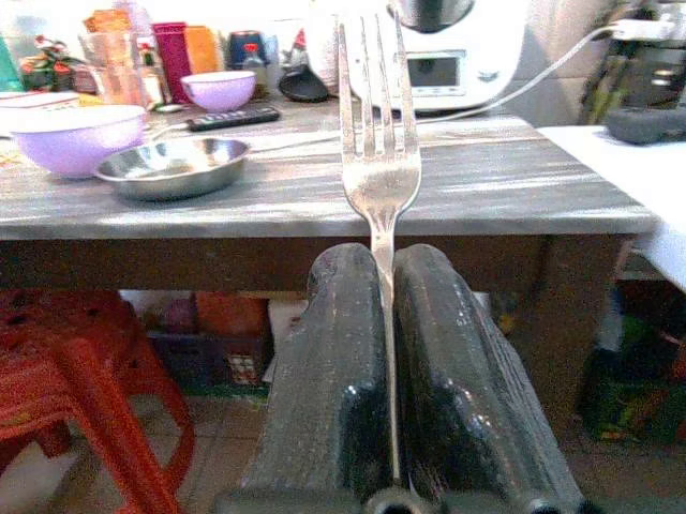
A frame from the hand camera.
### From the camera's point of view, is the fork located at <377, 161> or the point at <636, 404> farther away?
the point at <636, 404>

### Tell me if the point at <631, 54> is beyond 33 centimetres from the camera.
yes

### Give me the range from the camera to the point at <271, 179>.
46.7 centimetres

